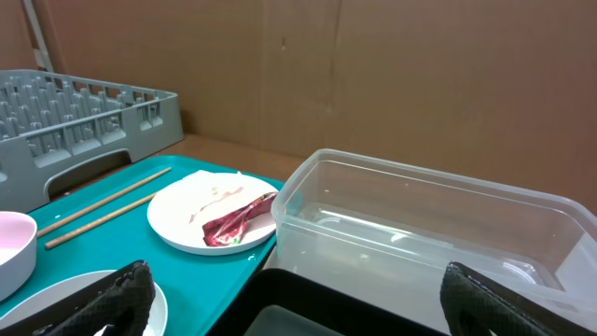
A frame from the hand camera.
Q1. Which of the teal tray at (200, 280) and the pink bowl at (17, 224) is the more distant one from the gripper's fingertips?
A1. pink bowl

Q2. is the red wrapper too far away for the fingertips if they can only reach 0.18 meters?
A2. Yep

